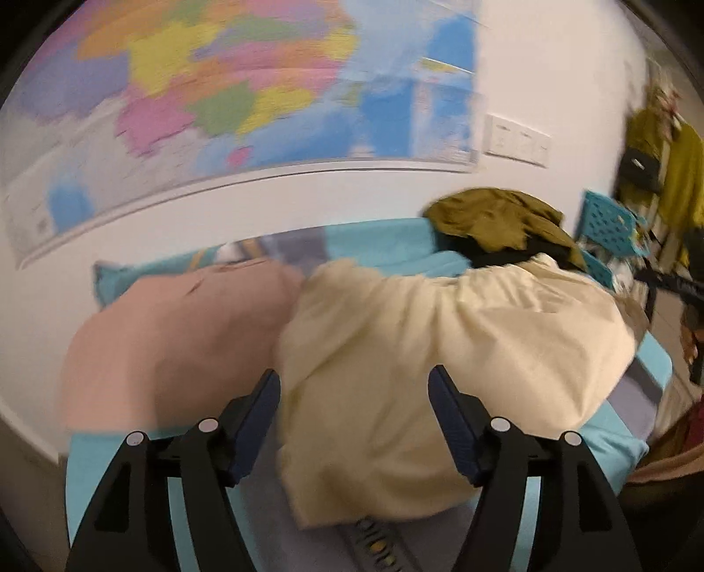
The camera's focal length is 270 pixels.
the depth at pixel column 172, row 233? 33.3 centimeters
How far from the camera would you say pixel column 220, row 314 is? 24.7 centimeters
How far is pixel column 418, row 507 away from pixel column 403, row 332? 15.1 centimeters
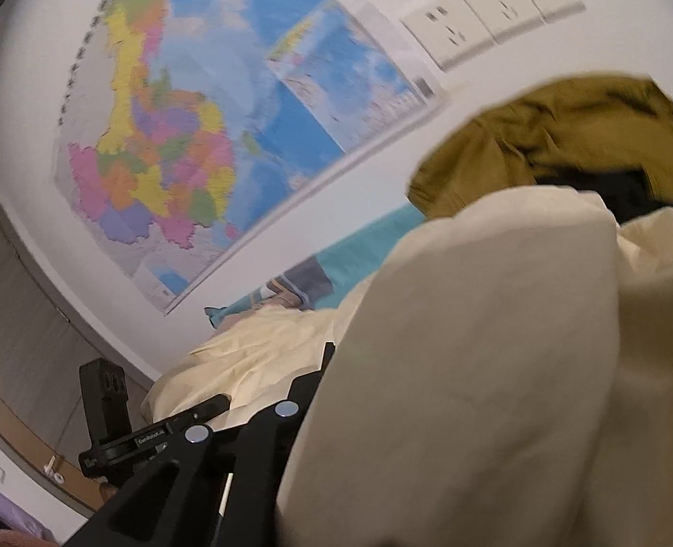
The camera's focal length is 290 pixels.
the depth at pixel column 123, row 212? 58.9 centimeters
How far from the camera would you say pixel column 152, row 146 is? 45.1 centimeters
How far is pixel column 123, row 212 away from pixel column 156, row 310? 40.3 centimeters
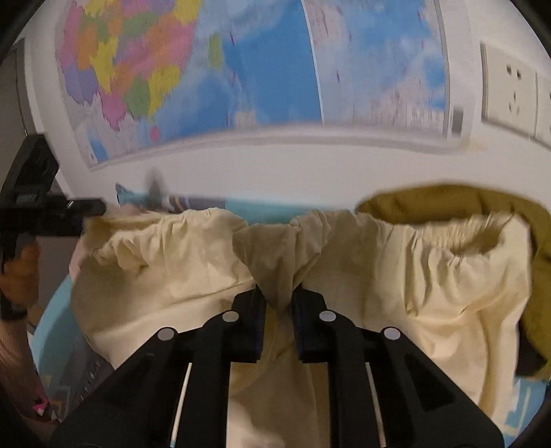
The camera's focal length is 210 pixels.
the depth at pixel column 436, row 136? 16.5 centimeters
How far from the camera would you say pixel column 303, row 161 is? 25.6 centimeters
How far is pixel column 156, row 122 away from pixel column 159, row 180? 13.9 centimeters
